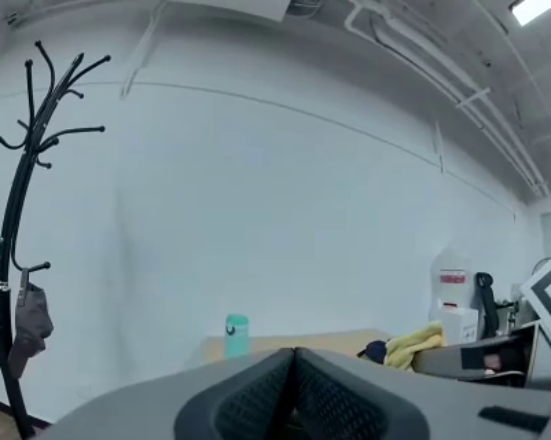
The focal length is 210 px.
From where this photo was taken, how far away is the cloth located at (417, 345)? In centimetres, please.
Answer:
16.1 cm
How do point (267, 132) and point (437, 116) compare, which is closer to the camera?
Answer:
Point (267, 132)
Figure out whether point (411, 349) or point (291, 303) is nearer the camera.
Answer:
Point (411, 349)
what is distance of point (241, 230) to the camera
In centimetres, please.
Answer:
112.7 cm
the depth at point (364, 312)? In centimetres, please.
Answer:
123.4 cm
depth of point (462, 151)
In centimetres, please.
Answer:
215.4 cm
